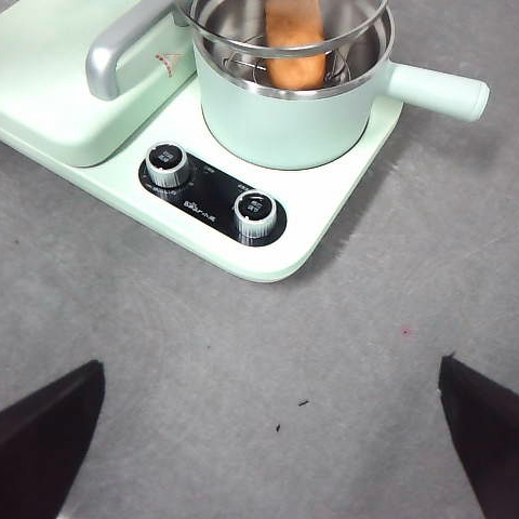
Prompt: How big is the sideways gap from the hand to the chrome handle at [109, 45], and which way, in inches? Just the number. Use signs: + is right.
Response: -5

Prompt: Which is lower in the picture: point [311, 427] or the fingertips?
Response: point [311, 427]

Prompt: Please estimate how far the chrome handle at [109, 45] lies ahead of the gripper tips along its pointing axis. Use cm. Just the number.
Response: 30

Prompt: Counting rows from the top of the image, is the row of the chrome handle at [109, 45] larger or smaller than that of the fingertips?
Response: smaller

